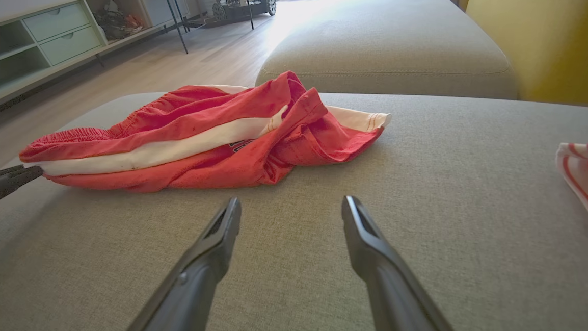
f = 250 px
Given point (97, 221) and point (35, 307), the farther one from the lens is point (97, 221).
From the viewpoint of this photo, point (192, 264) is 3.0 in away.
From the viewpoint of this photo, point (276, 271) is 6.9 in away.
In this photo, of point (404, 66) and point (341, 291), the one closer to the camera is point (341, 291).
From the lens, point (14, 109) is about 57.7 in away.
